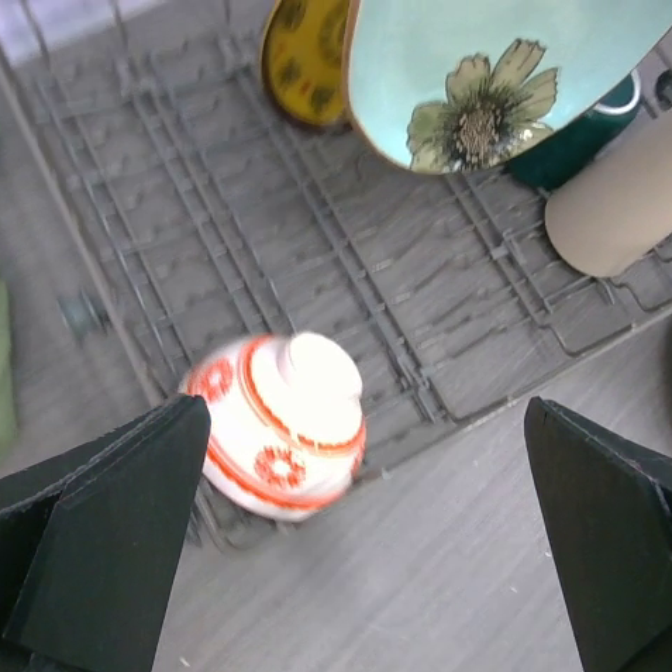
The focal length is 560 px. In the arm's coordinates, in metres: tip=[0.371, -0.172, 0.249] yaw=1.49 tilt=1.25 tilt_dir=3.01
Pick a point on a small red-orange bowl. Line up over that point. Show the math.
Small red-orange bowl: at (278, 423)
Where the gripper would land: (321, 476)
Offset right in the picture ≈ -0.023 m
Offset up in the picture ≈ 0.023 m
Picture right, in the arm's axes = (cos(yaw), sin(yaw)) = (cos(1.49), sin(1.49)) = (0.081, 0.997)
Picture up, in the arm's axes = (-sin(yaw), cos(yaw)) = (-0.997, 0.081)
Move = offset right · picture right + offset up · picture up = -0.023 · (0.081, 0.997) + 0.023 · (-0.997, 0.081) = (-0.025, -0.021) m
New position = tip + move = (0.371, -0.172) + (-0.025, -0.021) = (0.346, -0.193) m
Length of the move = √((-0.025)² + (-0.021)²) = 0.033 m
Already lined up (within 0.02 m)? 0.033 ≥ 0.02, so no
